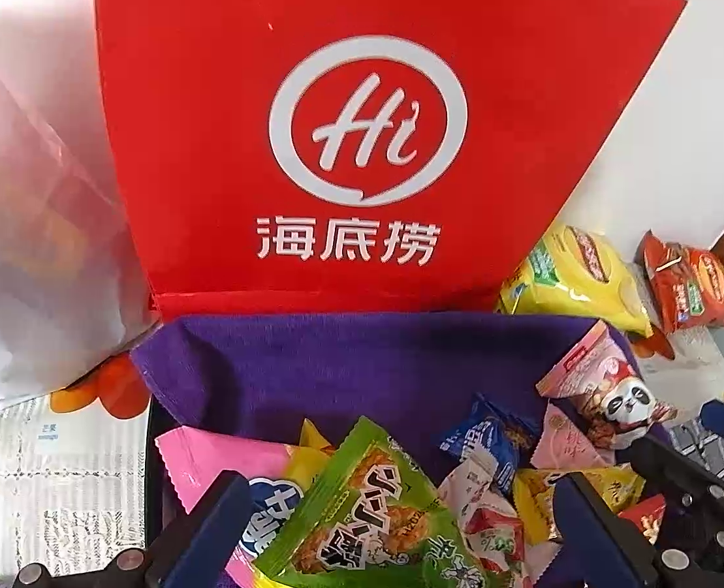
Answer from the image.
depth gap the pink packet at (207, 461) vs the green packet at (384, 539) (centimeters) ... 2.9
the purple cloth tray at (345, 363) camera depth (centimeters) ... 25.0
camera range to the surface at (645, 276) (centimeters) ... 42.1
depth order the surface at (358, 309) vs the surface at (507, 468) - farther ... surface at (358, 309)
sensor-to-surface at (74, 500) distance (centimeters) ... 16.6
the surface at (292, 198) depth value (centimeters) ... 18.4
depth at the surface at (582, 310) (centimeters) ... 29.3
